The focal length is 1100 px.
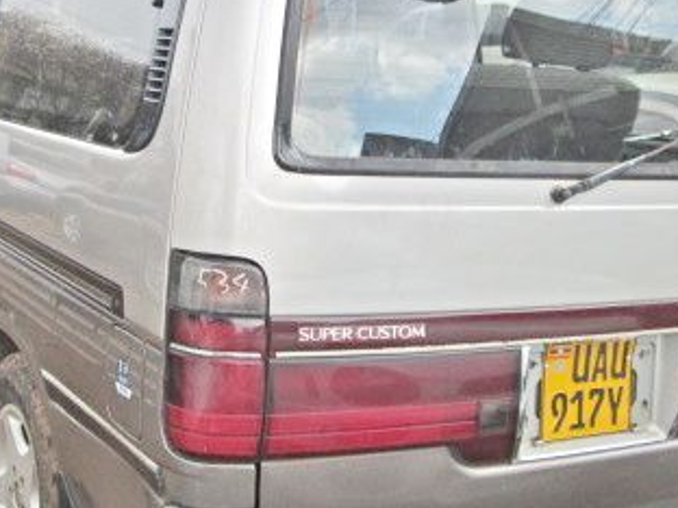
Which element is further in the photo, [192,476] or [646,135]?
[646,135]

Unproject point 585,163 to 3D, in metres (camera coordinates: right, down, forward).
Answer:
(0.52, -0.19, 2.36)

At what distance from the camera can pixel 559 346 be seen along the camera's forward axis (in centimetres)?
230

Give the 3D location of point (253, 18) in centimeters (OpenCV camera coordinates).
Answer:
(-16, -44, 203)

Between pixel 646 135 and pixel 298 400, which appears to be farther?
pixel 646 135

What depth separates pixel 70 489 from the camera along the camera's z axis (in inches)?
103

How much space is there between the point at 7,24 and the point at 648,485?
213 centimetres

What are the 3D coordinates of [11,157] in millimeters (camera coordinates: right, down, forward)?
(-867, -256, 2886)

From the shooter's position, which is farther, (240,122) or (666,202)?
(666,202)

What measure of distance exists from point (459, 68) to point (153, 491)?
1049 mm

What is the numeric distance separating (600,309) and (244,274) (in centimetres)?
80

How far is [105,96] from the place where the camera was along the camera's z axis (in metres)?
2.44

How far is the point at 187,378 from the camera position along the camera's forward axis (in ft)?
6.67

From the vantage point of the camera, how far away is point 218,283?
2000 millimetres

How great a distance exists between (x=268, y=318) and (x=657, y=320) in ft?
3.02

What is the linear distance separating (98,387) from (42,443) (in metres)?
0.45

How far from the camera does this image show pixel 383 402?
6.94 feet

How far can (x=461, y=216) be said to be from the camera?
2.16 meters

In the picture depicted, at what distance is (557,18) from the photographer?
94.8 inches

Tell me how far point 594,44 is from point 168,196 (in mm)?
1021

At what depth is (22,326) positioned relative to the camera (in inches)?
111
